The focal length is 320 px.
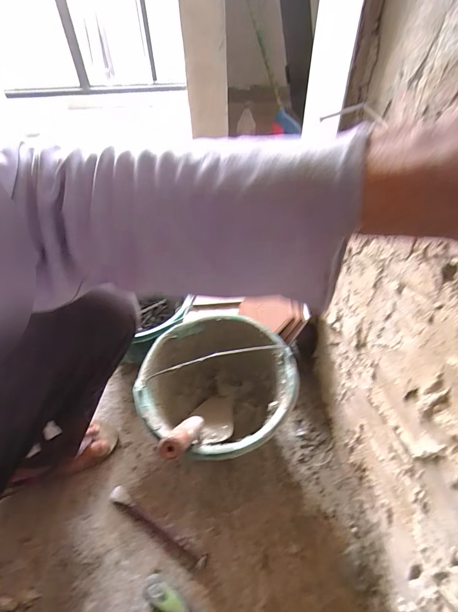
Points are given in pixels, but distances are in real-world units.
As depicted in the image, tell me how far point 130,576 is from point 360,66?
2.642 ft

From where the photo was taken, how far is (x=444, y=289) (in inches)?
11.33

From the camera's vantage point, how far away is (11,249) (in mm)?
217

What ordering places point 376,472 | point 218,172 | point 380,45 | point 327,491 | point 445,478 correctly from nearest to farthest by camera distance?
point 218,172 → point 445,478 → point 380,45 → point 376,472 → point 327,491

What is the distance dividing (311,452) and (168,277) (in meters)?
0.55

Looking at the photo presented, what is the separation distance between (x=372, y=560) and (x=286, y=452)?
0.671ft

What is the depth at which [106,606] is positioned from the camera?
485mm

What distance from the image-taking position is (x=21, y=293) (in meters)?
0.24

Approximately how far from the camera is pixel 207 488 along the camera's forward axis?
58.9 centimetres

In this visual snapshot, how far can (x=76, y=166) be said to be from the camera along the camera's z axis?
0.20 m

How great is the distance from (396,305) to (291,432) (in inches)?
15.55

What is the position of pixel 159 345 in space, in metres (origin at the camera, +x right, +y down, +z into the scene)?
(-0.132, 0.074, 0.612)

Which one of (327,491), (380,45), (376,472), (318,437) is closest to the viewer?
(380,45)

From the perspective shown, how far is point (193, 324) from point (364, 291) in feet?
1.10

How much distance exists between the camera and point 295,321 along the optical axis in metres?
0.65

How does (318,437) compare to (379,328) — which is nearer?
(379,328)

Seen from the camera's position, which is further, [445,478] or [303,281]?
[445,478]

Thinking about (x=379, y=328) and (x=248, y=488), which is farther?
(x=248, y=488)

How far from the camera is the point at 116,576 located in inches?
20.04

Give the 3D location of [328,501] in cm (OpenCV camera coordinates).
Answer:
(17.7, 34.6, 57.0)

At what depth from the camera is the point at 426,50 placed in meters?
0.30

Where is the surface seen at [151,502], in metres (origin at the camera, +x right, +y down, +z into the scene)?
(-0.141, 0.354, 0.583)

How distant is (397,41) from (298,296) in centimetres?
34.4
